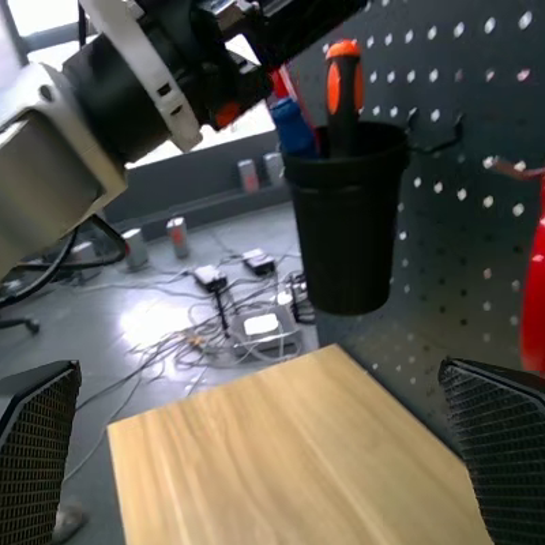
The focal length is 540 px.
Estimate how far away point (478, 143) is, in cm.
32.1
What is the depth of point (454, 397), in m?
0.100
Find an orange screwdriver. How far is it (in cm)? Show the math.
Location: (344, 55)
Edges: (327, 99), (362, 98)
Apparent size = sqrt((362 - 327)^2 + (99 - 98)^2) = 35 px
Physical size: about 2.4 cm
Distance from the camera = focal length * physical size / apparent size = 540 * 2.4 / 35 = 37.0 cm
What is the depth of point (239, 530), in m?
0.422
